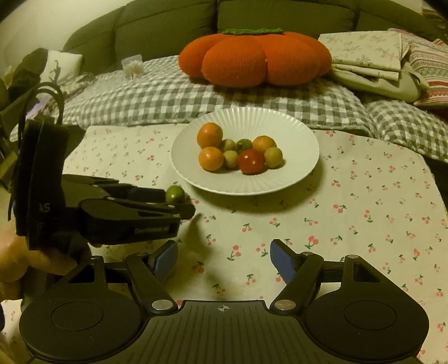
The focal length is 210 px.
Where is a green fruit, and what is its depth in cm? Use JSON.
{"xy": [174, 194], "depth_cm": 25.4}
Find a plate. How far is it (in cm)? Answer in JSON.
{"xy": [297, 134], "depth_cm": 29.9}
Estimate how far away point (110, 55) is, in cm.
82.3
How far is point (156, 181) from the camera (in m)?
0.299
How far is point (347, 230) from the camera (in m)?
0.213
